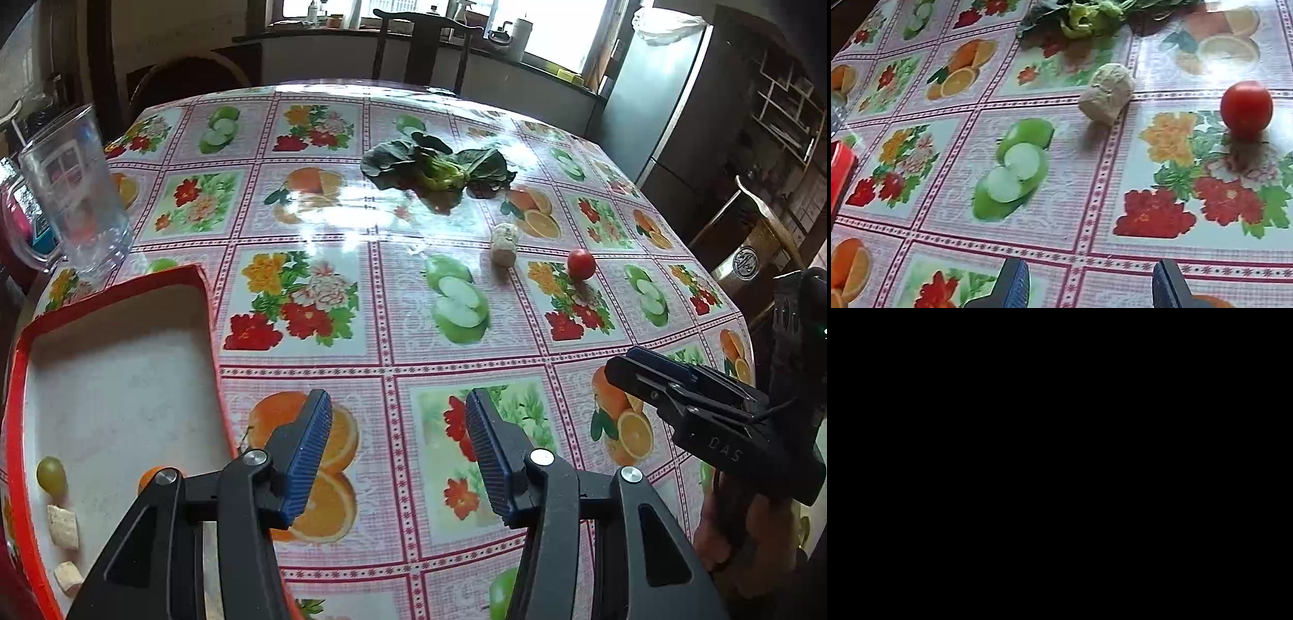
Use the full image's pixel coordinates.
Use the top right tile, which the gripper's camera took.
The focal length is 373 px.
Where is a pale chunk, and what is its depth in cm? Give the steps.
Location: (1106, 92)
Edge pixels: (1089, 118), (1126, 68)
Apparent size = √((1126 − 1089)² + (118 − 68)²) = 62 px
Actual size ≈ 4.1 cm
Depth = focal length × actual size / apparent size = 373 × 4.1 / 62 = 24.7 cm
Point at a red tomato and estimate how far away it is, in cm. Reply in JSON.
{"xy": [1246, 108], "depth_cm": 18.8}
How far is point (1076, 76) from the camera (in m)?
0.29
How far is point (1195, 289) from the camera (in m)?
0.16
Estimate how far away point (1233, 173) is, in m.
0.19
